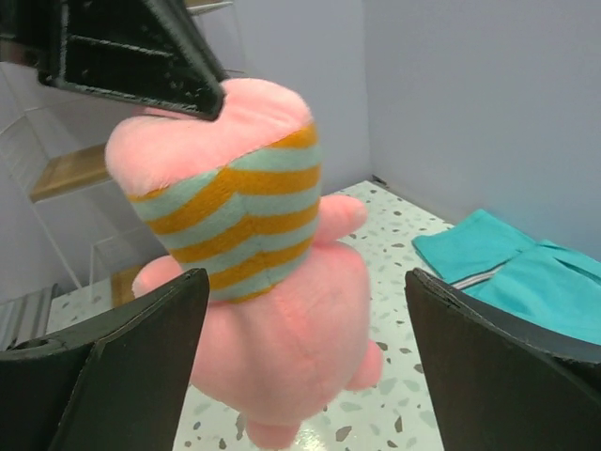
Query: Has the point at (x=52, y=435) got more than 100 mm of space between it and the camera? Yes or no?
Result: no
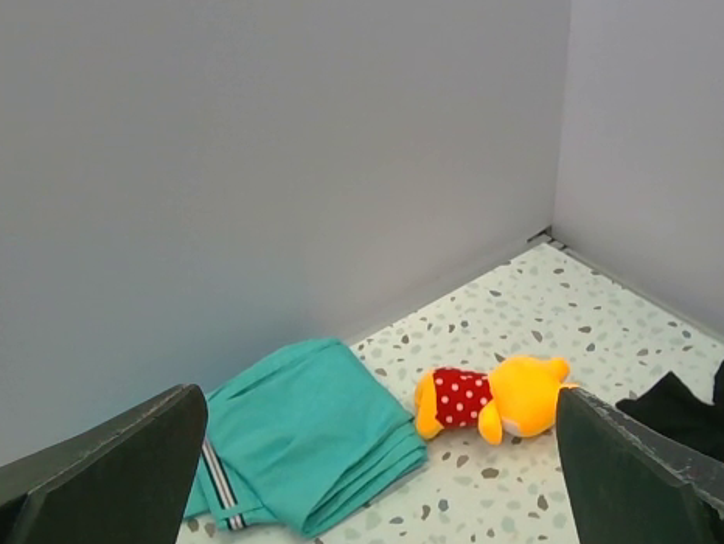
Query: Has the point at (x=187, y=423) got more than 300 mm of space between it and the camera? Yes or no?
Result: no
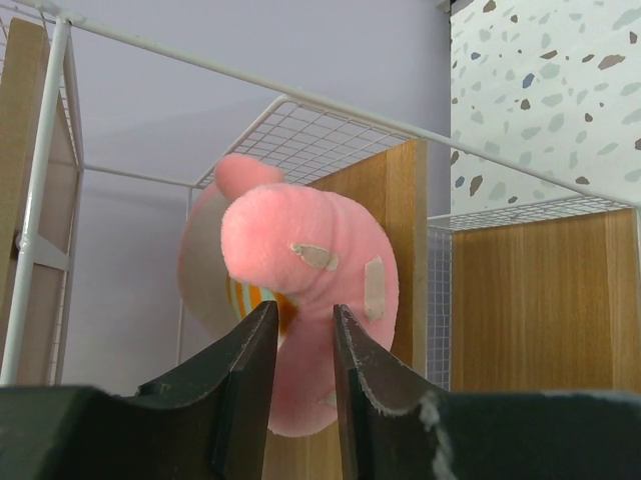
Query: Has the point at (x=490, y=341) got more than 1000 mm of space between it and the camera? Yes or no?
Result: no
